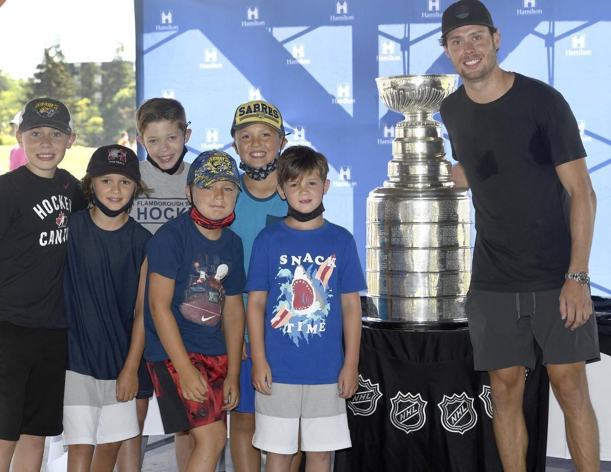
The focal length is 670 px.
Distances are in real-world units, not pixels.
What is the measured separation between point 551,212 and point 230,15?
3429mm

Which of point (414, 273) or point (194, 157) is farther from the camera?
point (194, 157)

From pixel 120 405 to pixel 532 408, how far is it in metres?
1.46

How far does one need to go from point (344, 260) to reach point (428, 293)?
1.60 ft

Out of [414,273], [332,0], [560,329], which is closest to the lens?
[560,329]

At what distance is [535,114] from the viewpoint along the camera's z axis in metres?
2.05

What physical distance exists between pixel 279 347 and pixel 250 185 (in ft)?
2.00

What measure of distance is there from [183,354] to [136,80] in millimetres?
3474

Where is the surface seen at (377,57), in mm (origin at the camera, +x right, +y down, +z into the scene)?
(517, -1292, 4816)

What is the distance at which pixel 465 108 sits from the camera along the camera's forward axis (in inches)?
86.1

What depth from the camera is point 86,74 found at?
25672mm

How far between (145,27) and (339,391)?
145 inches

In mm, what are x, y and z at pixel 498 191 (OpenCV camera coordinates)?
(617, -141, 2127)

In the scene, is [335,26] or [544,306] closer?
[544,306]

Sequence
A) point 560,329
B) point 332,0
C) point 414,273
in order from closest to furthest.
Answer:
1. point 560,329
2. point 414,273
3. point 332,0

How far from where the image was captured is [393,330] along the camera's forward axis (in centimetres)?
242

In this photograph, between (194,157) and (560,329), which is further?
(194,157)

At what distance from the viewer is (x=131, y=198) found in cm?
222

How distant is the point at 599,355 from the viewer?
210 cm

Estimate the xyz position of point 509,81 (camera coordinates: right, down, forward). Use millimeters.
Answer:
(650, -493, 2123)

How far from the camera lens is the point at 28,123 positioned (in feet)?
7.39

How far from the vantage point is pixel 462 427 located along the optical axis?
7.91 feet

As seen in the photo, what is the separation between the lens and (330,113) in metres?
4.91
